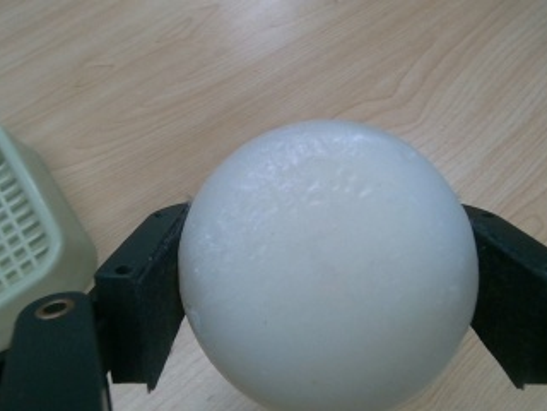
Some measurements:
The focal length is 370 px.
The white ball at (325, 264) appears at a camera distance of 6.9 centimetres.
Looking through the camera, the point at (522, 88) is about 24.9 centimetres away.
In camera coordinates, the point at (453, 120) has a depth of 24.2 centimetres.
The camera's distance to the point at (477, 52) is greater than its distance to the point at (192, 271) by 18.8 centimetres.
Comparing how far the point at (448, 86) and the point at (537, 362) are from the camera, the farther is the point at (448, 86).
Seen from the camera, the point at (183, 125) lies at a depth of 25.6 centimetres.
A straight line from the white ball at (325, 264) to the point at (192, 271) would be 2.7 centimetres long.
